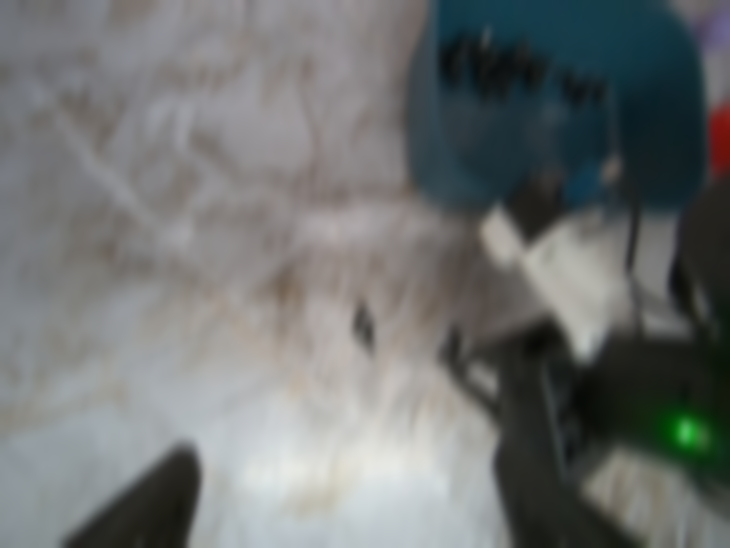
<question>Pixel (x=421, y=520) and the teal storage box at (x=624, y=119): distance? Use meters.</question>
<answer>Roughly 0.385 meters.</answer>
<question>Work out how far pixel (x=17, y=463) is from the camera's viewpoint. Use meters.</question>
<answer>Roughly 0.171 meters.</answer>
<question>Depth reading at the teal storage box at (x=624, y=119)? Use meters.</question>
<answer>Roughly 0.314 meters.</answer>
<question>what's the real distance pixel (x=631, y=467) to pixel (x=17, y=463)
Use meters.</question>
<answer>Roughly 0.485 meters.</answer>
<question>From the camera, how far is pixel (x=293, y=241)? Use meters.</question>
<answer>Roughly 0.229 meters.</answer>
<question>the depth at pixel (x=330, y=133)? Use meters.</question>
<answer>Roughly 0.245 meters.</answer>
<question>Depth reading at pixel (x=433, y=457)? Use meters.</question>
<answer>Roughly 0.245 meters.</answer>
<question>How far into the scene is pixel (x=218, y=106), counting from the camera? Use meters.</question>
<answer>Roughly 0.223 meters.</answer>
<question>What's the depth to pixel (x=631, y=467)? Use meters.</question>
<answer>Roughly 0.299 meters.</answer>
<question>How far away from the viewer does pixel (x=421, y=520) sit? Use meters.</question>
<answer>Roughly 0.238 meters.</answer>
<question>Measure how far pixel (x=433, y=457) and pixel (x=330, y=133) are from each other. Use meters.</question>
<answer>Roughly 0.255 meters.</answer>
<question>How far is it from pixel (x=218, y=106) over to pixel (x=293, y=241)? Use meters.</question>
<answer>Roughly 0.106 meters.</answer>
